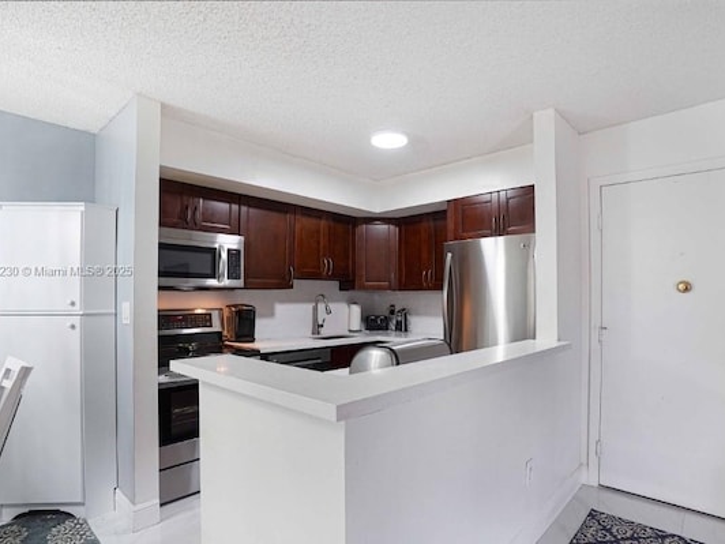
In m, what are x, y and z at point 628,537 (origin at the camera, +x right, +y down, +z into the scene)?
(1.23, 1.23, 1.86)

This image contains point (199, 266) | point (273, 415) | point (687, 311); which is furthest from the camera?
point (199, 266)

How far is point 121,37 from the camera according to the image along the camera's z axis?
1.62 meters

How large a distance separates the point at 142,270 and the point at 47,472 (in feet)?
3.63

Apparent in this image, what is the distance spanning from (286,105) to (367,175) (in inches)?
52.6

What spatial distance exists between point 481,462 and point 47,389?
6.82 feet

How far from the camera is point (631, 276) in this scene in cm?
229

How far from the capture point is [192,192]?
277cm

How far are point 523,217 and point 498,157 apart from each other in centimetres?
48

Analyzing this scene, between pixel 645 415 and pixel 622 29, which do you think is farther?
pixel 645 415

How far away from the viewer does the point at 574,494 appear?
226cm

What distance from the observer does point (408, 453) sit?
1.19 metres

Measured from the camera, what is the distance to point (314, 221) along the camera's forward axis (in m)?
3.49

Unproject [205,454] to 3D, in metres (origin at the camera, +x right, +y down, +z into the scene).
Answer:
(-0.55, 0.64, 1.52)

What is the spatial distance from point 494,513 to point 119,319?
198 centimetres

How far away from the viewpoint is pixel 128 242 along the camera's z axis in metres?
2.16

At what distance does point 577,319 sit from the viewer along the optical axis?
240cm

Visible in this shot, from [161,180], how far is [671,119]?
2.93 meters

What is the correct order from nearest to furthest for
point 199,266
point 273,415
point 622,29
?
point 273,415
point 622,29
point 199,266

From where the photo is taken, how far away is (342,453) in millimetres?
1024

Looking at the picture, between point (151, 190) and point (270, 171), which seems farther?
point (270, 171)

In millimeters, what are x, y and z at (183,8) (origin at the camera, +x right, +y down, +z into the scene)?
(-598, -884, 1455)
